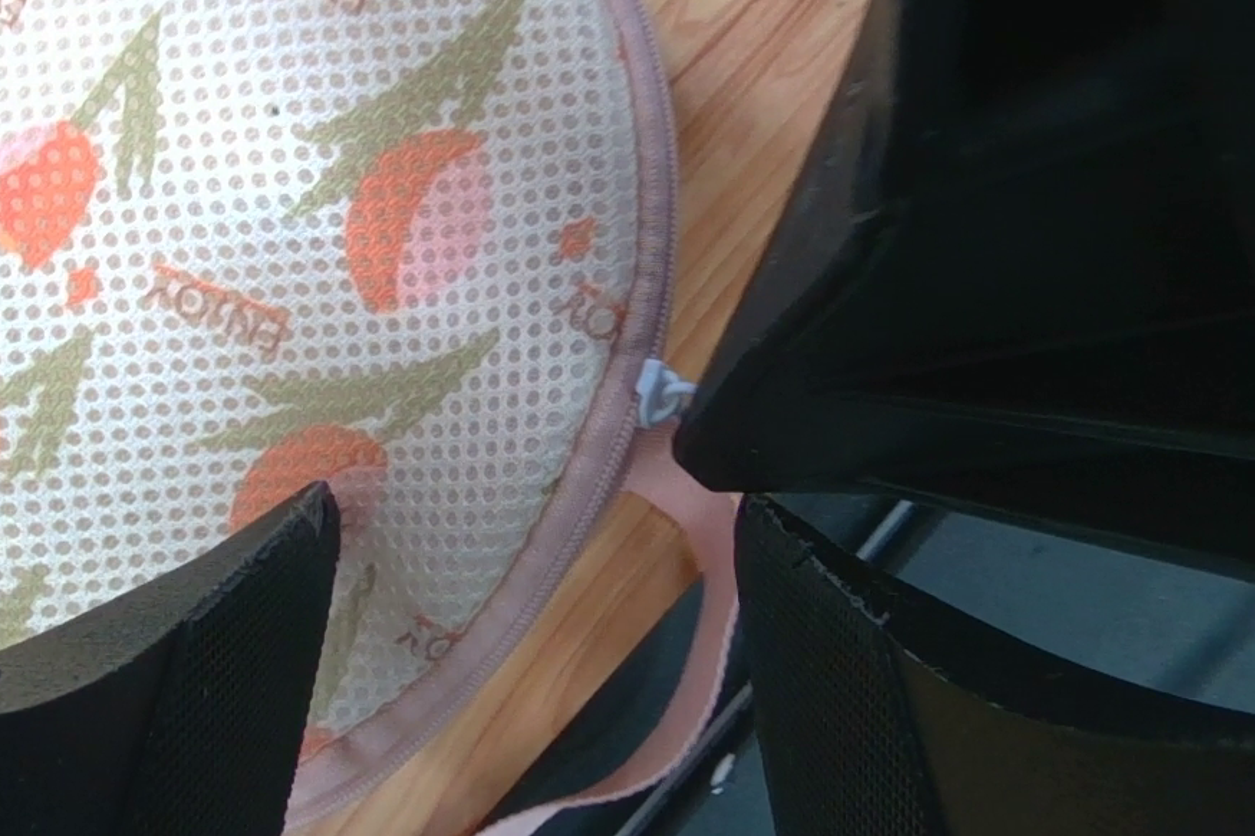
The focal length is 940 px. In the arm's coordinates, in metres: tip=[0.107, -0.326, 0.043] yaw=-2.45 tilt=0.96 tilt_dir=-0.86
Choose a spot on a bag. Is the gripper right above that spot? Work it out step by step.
Bag: at (144, 170)
Where the gripper would land: (532, 515)
Gap right in the image ≈ -0.065 m
Gap up in the image ≈ 0.056 m
Image right, in the arm's axes = (cos(yaw), sin(yaw)) = (cos(-2.45), sin(-2.45)) = (-0.770, -0.638)
Image up, in the arm's axes = (-sin(yaw), cos(yaw)) = (0.638, -0.770)
Move = gap right · image right + gap up · image up = -0.065 · (-0.770, -0.638) + 0.056 · (0.638, -0.770) = (0.086, -0.002) m
Target = tip + move = (0.107, -0.326) + (0.086, -0.002) = (0.193, -0.328) m
Distance to move = √(0.086² + (-0.002)²) = 0.086 m
Lined up (within 0.02 m)? 0.086 ≥ 0.02, so no
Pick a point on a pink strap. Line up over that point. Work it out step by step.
Pink strap: at (687, 720)
Where the gripper would land: (532, 515)
Gap right in the image ≈ 0.029 m
Gap up in the image ≈ -0.039 m
Image right, in the arm's axes = (cos(yaw), sin(yaw)) = (cos(-2.45), sin(-2.45)) = (-0.770, -0.638)
Image up, in the arm's axes = (-sin(yaw), cos(yaw)) = (0.638, -0.770)
Move = gap right · image right + gap up · image up = 0.029 · (-0.770, -0.638) + (-0.039) · (0.638, -0.770) = (-0.047, 0.012) m
Target = tip + move = (0.107, -0.326) + (-0.047, 0.012) = (0.060, -0.314) m
Distance to move = √((-0.047)² + 0.012²) = 0.049 m
Lined up already (within 0.02 m)? 0.049 ≥ 0.02, so no
